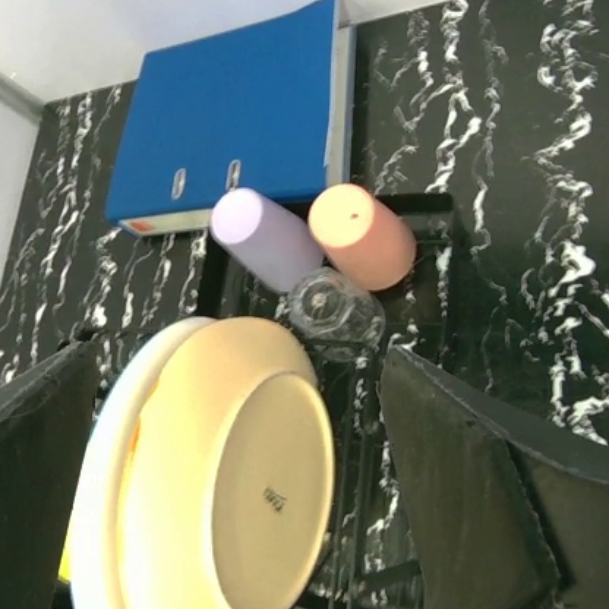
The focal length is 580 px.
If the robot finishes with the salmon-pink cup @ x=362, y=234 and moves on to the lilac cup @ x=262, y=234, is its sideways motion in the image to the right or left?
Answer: Left.
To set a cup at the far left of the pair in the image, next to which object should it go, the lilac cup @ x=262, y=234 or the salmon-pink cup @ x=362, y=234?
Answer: The lilac cup.
